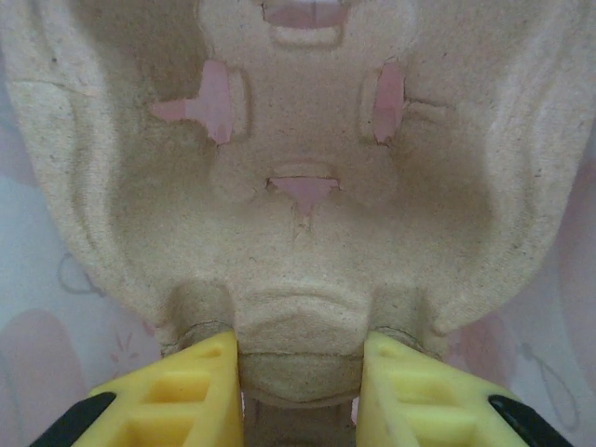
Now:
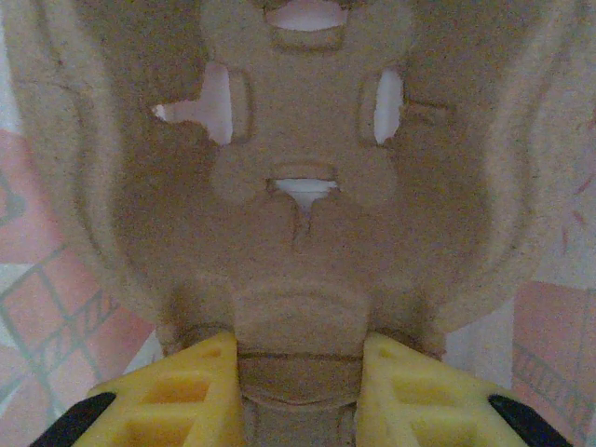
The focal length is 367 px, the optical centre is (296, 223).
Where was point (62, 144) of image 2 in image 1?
moved
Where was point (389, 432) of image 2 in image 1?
on the gripper
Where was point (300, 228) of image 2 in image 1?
moved
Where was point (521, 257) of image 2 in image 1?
moved
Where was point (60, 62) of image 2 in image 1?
moved
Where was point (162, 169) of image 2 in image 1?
moved
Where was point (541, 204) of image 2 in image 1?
moved
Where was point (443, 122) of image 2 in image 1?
moved
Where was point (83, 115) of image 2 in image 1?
moved
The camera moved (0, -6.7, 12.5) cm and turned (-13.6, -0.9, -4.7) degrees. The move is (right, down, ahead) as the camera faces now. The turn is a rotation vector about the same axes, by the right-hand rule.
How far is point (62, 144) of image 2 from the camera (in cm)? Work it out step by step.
Match in image 1: it moved, so can't triangulate
Depth: about 7.0 cm
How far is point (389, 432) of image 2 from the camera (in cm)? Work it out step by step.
Match in image 1: it moves with the camera, so can't triangulate
Depth: about 5.4 cm
